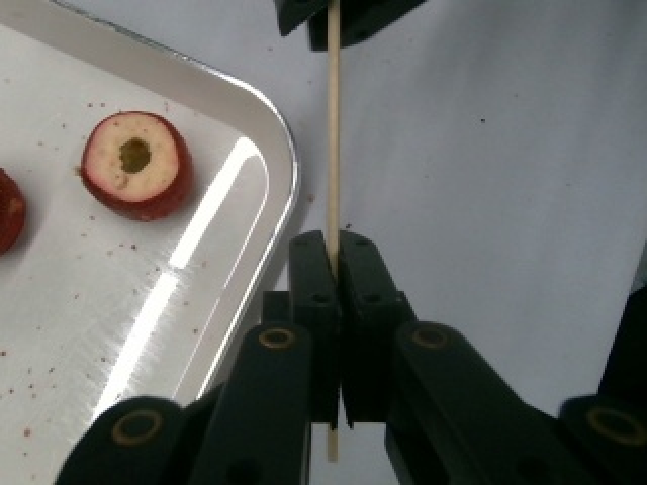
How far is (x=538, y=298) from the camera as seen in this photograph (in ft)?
0.49

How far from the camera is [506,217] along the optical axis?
0.15 meters

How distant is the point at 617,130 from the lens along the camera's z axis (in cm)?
16.2

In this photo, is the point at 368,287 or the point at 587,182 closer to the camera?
the point at 368,287

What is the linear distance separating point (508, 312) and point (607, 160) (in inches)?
2.55

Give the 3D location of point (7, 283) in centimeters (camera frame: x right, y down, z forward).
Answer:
(-9.6, 1.3, 12.5)

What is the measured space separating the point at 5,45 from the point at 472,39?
0.529 feet

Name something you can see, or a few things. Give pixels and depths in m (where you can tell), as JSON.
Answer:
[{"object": "thin wooden skewer", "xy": [334, 122]}, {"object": "white tray", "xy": [275, 130], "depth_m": 0.130}]

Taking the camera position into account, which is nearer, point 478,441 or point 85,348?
point 478,441

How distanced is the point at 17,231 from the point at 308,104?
0.330 ft

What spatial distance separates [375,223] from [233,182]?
4.8cm

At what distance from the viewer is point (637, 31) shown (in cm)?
17.0

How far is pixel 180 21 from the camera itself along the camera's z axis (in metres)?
0.15

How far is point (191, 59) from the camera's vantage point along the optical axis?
0.13 m

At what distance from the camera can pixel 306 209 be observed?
0.473ft

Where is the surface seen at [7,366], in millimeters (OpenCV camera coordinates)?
(-94, 37, 121)

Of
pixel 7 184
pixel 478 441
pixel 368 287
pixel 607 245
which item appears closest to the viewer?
pixel 478 441

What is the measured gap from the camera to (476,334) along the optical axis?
0.14 metres
